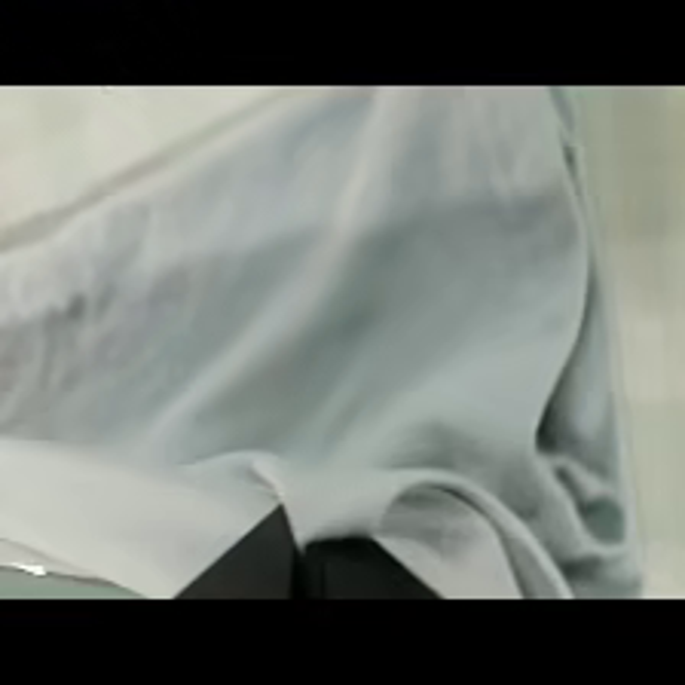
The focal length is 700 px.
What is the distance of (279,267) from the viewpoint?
0.842 feet

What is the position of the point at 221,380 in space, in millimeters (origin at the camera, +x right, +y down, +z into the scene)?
(-31, 0, 286)

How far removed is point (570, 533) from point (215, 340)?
152mm

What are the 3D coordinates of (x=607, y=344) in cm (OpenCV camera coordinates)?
(8.4, -1.0, 19.1)

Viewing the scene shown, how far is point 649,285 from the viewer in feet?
0.594

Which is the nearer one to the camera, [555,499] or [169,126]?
[555,499]

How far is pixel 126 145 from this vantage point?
0.952 ft

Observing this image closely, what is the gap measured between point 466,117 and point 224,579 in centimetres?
14.5

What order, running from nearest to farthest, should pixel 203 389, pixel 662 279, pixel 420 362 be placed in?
pixel 662 279 → pixel 420 362 → pixel 203 389

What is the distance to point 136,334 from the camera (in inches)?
12.39

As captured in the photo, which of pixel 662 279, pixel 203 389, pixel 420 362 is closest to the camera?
pixel 662 279

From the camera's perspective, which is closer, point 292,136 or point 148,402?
point 292,136

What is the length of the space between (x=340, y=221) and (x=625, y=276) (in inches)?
3.59

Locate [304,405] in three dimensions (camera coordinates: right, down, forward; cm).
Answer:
(0.3, 0.9, 26.4)

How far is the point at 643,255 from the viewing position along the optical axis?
0.591 ft

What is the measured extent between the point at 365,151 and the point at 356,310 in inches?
2.05

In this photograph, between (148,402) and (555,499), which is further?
(148,402)

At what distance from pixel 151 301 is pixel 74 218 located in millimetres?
59

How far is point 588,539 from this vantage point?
0.205m

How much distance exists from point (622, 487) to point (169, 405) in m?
0.186

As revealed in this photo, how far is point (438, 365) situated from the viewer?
225mm

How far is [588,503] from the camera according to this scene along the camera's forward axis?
8.03 inches

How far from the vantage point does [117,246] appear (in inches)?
12.04
